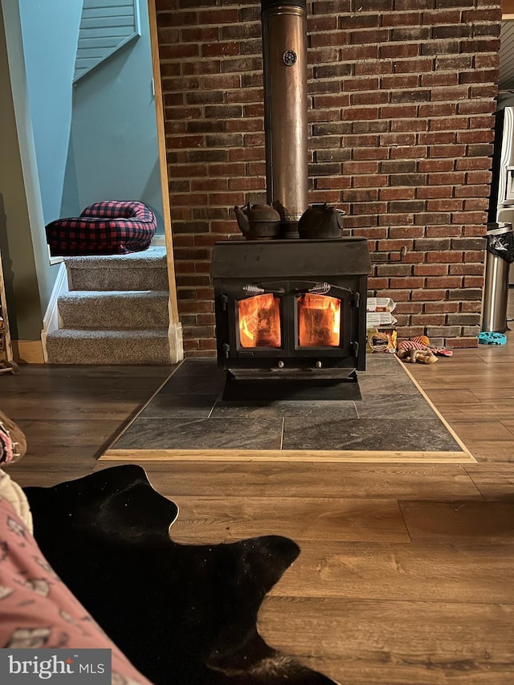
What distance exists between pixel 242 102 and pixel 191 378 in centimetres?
154

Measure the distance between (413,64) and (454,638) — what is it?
2.79 meters

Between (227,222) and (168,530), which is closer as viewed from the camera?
(168,530)

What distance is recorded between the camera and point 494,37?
282cm

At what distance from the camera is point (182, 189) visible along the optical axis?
10.0 feet

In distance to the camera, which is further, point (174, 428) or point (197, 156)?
point (197, 156)

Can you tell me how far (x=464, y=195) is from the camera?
3029 mm

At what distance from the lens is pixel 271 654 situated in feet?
3.51

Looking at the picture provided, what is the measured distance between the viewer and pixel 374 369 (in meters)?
2.85

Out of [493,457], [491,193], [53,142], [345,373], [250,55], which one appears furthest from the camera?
[491,193]

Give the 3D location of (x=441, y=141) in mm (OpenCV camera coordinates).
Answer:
(1026, -1118, 2963)

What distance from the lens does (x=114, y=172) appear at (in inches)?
183

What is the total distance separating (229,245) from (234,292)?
0.21 meters

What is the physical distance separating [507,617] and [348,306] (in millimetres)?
1332

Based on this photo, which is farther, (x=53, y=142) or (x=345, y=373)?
(x=53, y=142)

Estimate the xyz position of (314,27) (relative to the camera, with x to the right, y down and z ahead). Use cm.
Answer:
(31, -169, 285)

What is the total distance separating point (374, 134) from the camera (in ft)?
9.73

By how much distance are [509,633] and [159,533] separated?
34.7 inches

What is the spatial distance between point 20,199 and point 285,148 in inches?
63.6

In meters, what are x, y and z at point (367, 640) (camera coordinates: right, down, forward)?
(0.23, 0.62, 1.11)

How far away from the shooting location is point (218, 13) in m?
2.84

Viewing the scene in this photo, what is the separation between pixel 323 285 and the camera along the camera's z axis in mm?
2229

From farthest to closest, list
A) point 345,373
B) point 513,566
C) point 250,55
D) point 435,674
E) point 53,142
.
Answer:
1. point 53,142
2. point 250,55
3. point 345,373
4. point 513,566
5. point 435,674
